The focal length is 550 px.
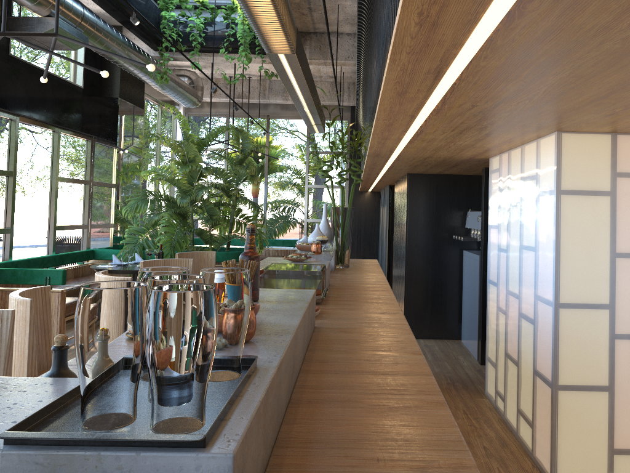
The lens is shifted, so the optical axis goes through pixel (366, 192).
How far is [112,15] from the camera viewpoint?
7.21 m

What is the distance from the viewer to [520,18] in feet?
4.52

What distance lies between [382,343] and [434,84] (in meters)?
0.99

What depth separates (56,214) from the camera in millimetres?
7740

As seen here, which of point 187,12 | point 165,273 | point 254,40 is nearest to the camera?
point 165,273

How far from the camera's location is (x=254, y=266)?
5.96 ft

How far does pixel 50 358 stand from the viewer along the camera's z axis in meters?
2.72

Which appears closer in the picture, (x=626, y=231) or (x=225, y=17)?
(x=626, y=231)

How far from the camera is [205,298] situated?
31.5 inches

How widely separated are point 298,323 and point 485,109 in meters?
1.47

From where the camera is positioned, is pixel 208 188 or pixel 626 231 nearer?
pixel 626 231

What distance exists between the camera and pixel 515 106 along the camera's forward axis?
2493 millimetres

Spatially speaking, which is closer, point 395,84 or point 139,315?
point 139,315

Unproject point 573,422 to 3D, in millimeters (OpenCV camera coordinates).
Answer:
(1180, 1311, 3115)

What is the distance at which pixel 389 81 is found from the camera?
2.08 metres

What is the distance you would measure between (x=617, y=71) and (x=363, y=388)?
1325mm

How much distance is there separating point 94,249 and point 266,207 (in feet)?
15.8

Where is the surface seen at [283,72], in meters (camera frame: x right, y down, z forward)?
(-0.48, -0.68, 3.12)

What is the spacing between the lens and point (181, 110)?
12.8 meters

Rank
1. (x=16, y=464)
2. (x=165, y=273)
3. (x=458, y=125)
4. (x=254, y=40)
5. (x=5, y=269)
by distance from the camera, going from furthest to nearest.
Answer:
(x=254, y=40) > (x=5, y=269) > (x=458, y=125) > (x=165, y=273) > (x=16, y=464)

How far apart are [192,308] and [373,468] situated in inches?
19.5

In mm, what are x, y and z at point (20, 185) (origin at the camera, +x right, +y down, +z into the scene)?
(-4428, -90, 6980)

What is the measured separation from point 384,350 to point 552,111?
141 cm
